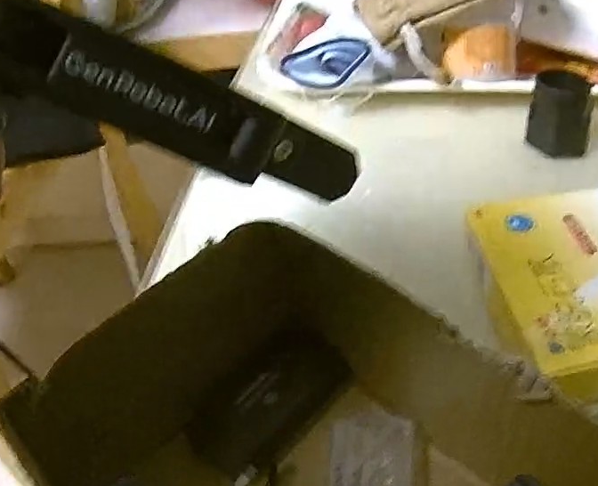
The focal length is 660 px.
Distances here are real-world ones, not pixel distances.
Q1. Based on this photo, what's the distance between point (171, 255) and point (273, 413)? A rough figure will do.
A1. 144 millimeters

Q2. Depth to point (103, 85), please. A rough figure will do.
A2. 129 millimeters

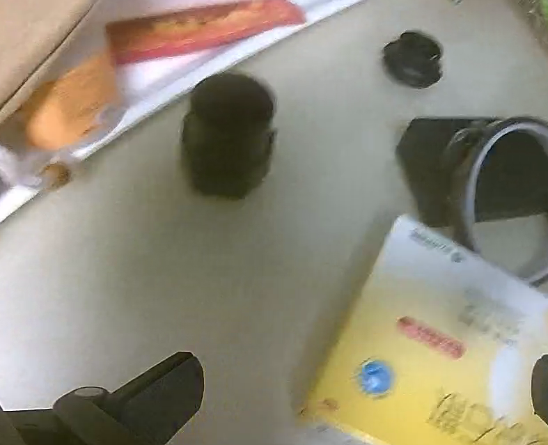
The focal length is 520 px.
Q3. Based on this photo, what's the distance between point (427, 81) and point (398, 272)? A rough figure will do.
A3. 154 millimeters

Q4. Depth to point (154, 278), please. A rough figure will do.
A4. 227 millimeters

